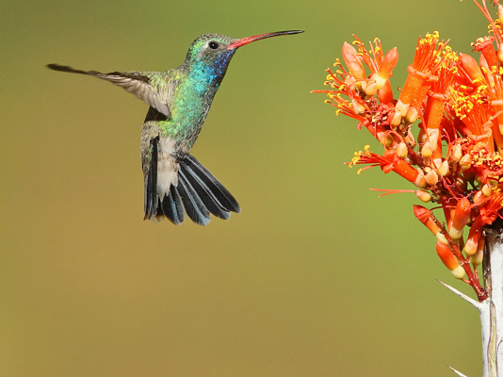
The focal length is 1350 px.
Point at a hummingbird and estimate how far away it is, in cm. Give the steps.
Pixel: (181, 128)
Endpoints: (175, 224), (202, 34)
Size in the image = √((202 - 175)² + (224 - 34)²) = 192 px
Real size ≈ 6.4 cm
Depth = focal length · real size / size in the image = 1350 · 6.4 / 192 = 45.0 cm
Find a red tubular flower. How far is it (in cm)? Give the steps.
Pixel: (419, 75)
Endpoints: (397, 124), (436, 32)
Size in the image = √((436 - 397)² + (124 - 32)²) = 100 px
Real size ≈ 2.5 cm
Depth = focal length · real size / size in the image = 1350 · 2.5 / 100 = 33.8 cm
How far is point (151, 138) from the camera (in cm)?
45.8
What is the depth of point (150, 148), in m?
0.458
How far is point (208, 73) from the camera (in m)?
0.440
